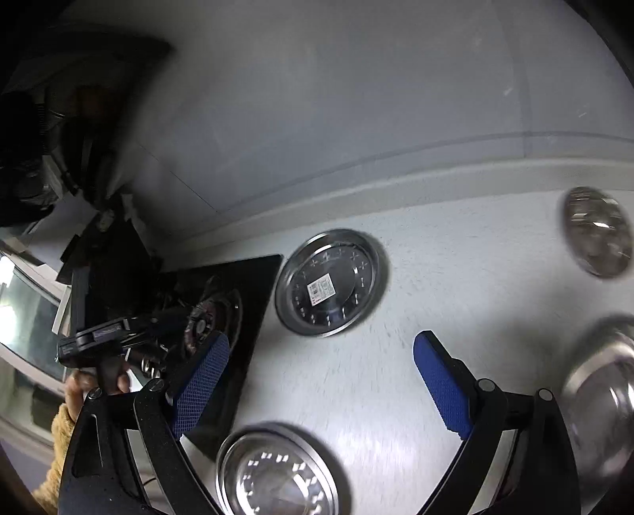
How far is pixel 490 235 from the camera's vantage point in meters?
0.230

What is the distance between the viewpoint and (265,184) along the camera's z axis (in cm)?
39.4

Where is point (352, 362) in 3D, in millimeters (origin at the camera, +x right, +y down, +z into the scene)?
(38, 107, 252)

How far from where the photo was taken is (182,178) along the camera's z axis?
429mm

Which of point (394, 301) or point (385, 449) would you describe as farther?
point (394, 301)

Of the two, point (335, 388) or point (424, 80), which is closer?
point (424, 80)

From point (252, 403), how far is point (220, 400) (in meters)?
0.068

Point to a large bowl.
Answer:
(602, 404)

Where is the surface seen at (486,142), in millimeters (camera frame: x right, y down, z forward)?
(197, -143, 206)

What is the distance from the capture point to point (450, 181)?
265mm

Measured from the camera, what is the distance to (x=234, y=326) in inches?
15.15

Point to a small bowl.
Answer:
(598,234)

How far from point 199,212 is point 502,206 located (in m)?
0.599

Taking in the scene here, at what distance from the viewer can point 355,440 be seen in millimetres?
197

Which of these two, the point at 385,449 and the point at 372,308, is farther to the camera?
the point at 372,308

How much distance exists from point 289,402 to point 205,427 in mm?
177

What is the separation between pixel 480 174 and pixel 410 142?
9.7 centimetres

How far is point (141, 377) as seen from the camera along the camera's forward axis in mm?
481

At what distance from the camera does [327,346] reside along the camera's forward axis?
11.03 inches
